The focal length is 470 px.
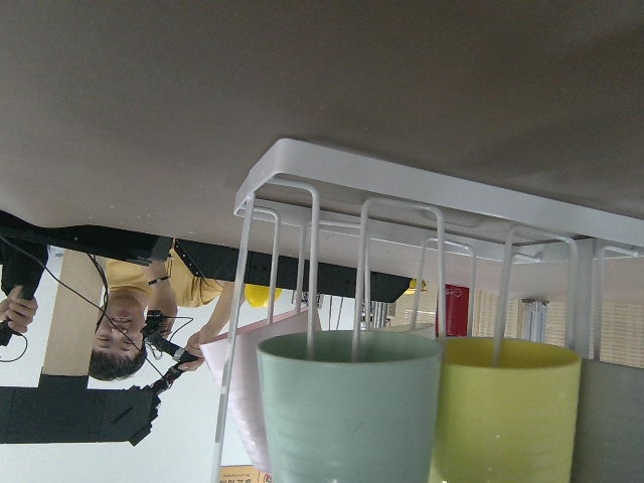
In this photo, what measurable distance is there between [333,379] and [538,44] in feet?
0.376

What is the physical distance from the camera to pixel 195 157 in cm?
23.2

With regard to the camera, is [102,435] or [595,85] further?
[102,435]

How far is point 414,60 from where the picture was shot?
0.121 metres

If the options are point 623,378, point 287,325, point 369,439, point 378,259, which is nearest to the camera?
point 369,439

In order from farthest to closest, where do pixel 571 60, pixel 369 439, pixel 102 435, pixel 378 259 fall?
pixel 102 435 → pixel 378 259 → pixel 369 439 → pixel 571 60

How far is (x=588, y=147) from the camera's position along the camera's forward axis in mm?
161

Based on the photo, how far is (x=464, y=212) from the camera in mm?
282

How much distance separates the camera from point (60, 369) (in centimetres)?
106.9

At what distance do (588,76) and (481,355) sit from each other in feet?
0.545

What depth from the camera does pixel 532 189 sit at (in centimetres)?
21.6

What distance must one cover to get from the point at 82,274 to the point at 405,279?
0.763 m

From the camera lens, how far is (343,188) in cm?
25.9

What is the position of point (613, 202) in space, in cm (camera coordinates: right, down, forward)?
(13.8, -2.0, 22.1)

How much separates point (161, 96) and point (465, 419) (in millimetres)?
170

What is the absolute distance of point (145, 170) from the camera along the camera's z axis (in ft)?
0.894

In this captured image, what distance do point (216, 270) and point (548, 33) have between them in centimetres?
58.5

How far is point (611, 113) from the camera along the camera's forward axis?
0.443ft

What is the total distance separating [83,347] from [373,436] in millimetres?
1111

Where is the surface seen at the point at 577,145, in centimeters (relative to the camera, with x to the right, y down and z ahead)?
(8.8, -3.4, 16.1)

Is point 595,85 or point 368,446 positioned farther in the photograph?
point 368,446

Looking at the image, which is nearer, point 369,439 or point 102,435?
point 369,439

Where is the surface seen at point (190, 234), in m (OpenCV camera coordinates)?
(-0.156, -0.011, 0.555)
